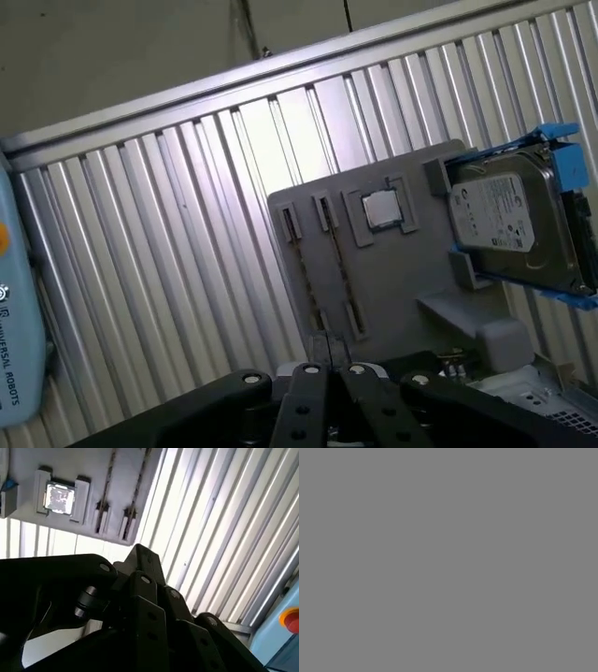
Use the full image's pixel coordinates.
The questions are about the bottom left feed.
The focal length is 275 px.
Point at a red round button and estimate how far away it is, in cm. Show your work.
Position in the image: (296, 622)
Edges: (294, 607), (294, 633)
Apparent size = 633 - 607 = 26 px
Actual size ~ 3.7 cm
Distance from the camera = focal length * actual size / apparent size = 275 * 3.7 / 26 = 39.1 cm
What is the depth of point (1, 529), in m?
0.376
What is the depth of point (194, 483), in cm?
33.9
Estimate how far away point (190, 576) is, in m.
0.408
